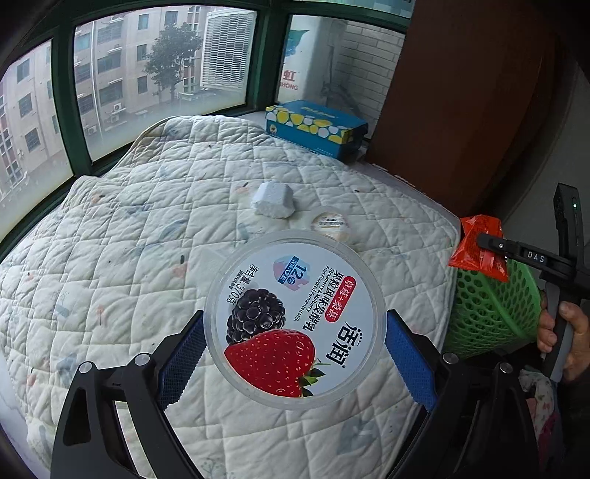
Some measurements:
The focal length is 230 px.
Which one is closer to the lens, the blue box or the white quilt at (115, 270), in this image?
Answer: white quilt
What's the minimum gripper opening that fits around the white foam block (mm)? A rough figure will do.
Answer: 61
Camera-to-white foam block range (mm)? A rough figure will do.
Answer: 324
